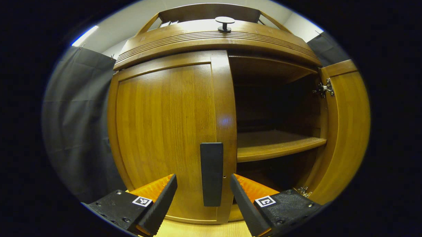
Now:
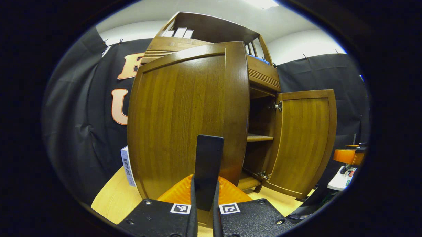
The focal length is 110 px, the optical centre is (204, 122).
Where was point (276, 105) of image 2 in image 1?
[324, 86]
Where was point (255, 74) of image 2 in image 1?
[276, 39]
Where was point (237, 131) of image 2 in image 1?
moved
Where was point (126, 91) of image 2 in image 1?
hidden
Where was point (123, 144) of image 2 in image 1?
hidden
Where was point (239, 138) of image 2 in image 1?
moved
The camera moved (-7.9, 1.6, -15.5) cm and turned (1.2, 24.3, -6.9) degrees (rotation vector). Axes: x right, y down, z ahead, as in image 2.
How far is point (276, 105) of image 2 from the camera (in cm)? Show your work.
In image 1: (324, 86)
Lens distortion: too large to triangulate
Depth by eye: about 40.8 cm
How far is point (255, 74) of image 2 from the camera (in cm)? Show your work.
In image 1: (276, 39)
Lens distortion: too large to triangulate
Depth by eye: about 35.5 cm
